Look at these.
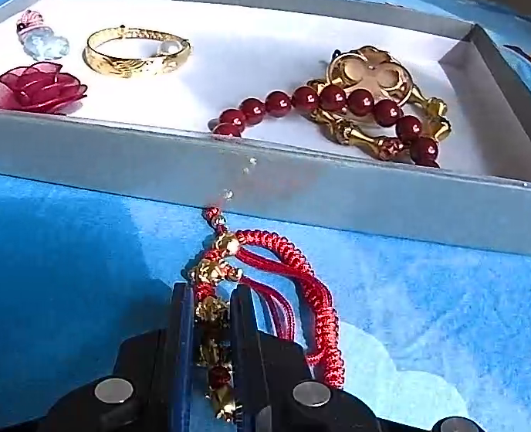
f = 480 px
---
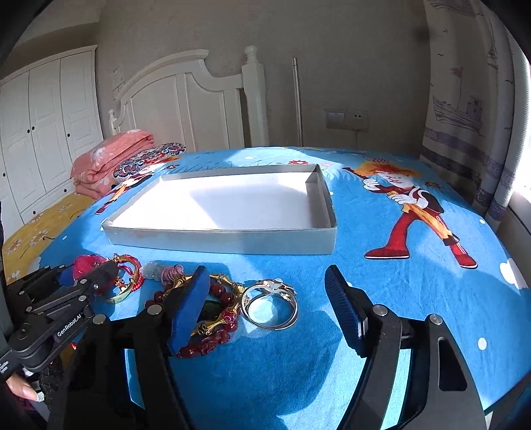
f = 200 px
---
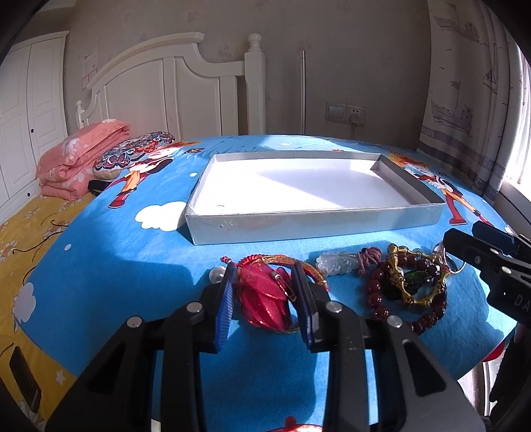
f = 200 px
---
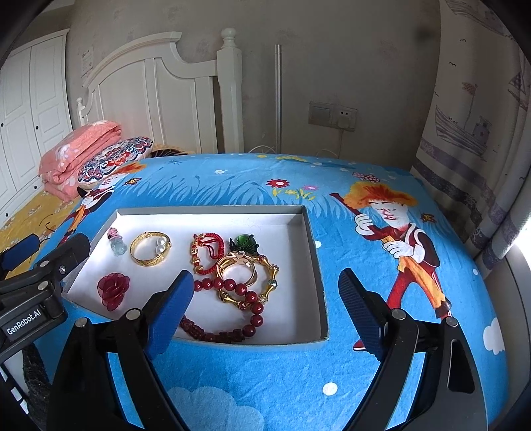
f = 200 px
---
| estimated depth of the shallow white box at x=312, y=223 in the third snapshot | 17 cm. |
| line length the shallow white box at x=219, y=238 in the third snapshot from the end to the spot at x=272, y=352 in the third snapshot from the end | 11 cm. |
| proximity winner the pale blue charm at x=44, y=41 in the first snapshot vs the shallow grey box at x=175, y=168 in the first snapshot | The shallow grey box. |
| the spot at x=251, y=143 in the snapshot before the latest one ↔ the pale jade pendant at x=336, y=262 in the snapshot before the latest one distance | 38 cm. |
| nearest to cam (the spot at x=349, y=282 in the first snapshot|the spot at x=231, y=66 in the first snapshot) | The spot at x=349, y=282 in the first snapshot. |
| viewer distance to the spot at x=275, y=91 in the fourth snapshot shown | 59 cm. |
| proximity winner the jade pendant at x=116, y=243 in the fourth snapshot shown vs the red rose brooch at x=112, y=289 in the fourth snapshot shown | The red rose brooch. |
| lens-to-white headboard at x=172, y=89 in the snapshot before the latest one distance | 80 cm. |
